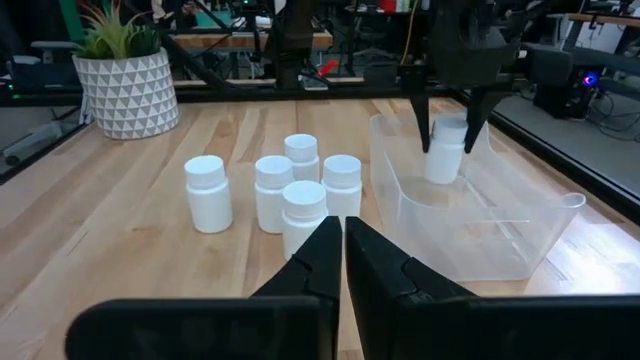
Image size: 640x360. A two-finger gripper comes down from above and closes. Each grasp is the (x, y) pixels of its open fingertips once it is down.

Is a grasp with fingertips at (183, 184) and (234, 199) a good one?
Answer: Yes

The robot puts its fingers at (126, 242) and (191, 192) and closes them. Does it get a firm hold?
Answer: No

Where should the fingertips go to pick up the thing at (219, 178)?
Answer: [[176, 197], [240, 185]]

